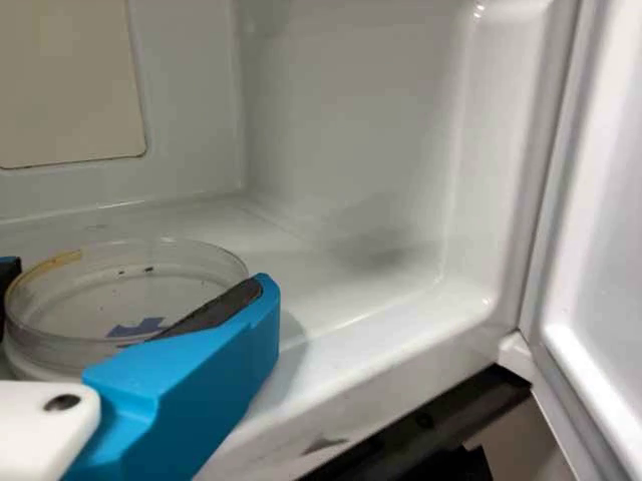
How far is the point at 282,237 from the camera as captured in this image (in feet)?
1.021

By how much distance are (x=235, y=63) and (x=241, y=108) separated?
0.116 ft

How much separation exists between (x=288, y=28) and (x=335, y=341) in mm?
224

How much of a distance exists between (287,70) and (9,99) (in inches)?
7.41

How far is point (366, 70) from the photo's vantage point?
0.849 feet

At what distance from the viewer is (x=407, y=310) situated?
220 millimetres

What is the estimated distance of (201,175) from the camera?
0.387 metres

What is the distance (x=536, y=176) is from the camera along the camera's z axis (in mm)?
191

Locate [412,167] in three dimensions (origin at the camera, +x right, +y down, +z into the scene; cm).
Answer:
(4.9, -3.9, 24.3)

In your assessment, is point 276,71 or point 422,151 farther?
point 276,71

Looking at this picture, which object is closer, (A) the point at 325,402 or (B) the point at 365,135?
(A) the point at 325,402

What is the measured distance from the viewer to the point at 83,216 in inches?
13.54

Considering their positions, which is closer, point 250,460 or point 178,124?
point 250,460

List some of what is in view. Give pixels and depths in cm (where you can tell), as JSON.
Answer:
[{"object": "white incubator", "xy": [351, 170], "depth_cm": 28.5}, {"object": "clear petri dish", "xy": [91, 293]}, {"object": "blue cross", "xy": [141, 328]}]

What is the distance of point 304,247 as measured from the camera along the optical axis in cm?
29.6

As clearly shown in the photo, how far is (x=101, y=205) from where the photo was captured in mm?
356

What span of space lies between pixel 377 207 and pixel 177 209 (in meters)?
0.177

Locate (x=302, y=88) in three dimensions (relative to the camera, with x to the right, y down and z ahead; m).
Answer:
(-0.013, -0.105, 0.313)
